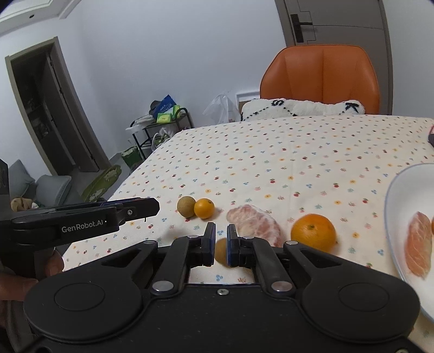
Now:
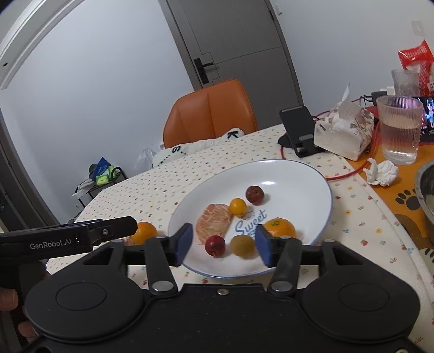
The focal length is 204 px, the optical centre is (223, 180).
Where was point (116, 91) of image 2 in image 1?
[197, 29]
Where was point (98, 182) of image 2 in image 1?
[159, 120]
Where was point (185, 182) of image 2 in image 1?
[334, 154]
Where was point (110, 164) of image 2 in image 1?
[176, 104]
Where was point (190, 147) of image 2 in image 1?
[296, 105]
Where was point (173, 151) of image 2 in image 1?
[273, 104]
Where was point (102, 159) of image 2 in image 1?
[168, 97]
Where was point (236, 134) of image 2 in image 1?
[356, 107]
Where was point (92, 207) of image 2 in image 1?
[168, 151]
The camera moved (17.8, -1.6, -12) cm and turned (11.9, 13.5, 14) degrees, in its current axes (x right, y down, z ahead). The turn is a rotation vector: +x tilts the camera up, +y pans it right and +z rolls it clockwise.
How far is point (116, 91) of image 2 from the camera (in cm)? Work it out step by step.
In image 1: (197, 29)
Lens distortion: too large to triangulate
Estimated depth: about 155.1 cm
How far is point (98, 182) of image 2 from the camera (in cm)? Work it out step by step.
In image 1: (159, 120)
Lens distortion: too large to triangulate
Estimated depth: about 172.6 cm
